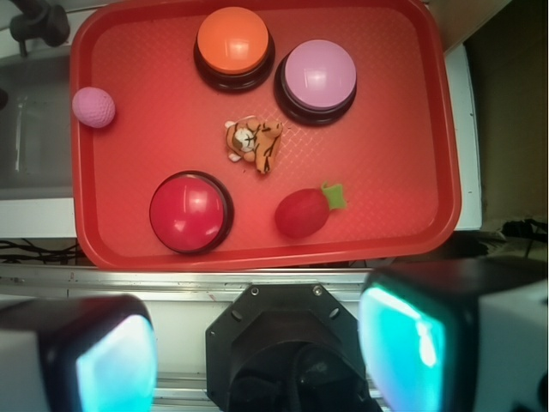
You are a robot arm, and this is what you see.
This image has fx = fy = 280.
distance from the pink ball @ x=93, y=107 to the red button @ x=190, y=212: 14.5 cm
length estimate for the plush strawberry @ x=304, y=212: 7.1 cm
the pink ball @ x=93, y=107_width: 4.1 cm
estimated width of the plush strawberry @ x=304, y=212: 4.2 cm
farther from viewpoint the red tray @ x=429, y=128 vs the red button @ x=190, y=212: The red tray
